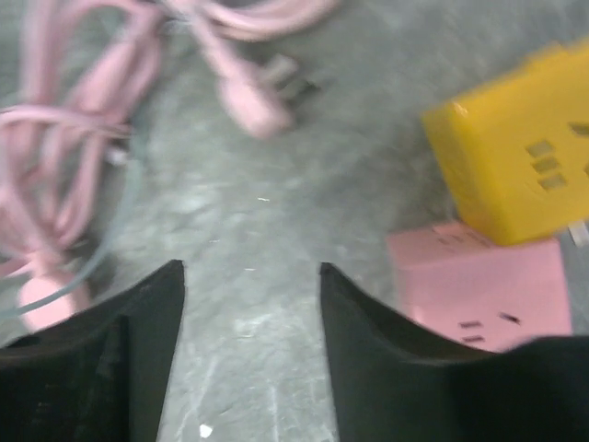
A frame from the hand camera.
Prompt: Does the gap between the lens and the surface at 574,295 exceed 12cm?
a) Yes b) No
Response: a

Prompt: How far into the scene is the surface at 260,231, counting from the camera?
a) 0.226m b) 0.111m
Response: a

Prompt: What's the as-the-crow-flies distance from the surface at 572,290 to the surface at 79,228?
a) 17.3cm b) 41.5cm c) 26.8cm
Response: c

